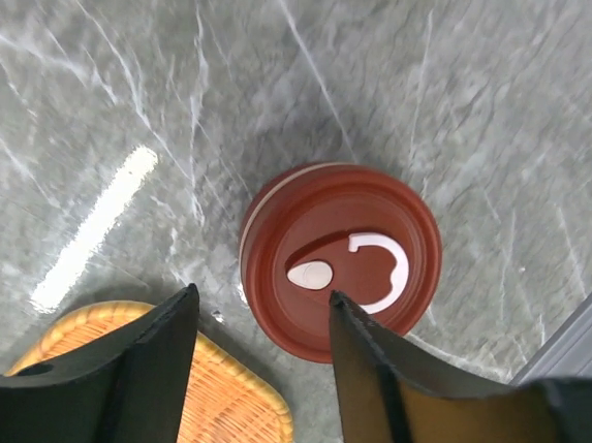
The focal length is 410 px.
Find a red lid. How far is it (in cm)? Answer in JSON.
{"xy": [330, 227], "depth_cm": 21.7}
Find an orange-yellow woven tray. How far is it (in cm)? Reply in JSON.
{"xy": [236, 425], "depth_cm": 30.5}
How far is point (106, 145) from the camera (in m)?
0.246
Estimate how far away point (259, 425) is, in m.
0.304
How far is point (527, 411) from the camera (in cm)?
3.7
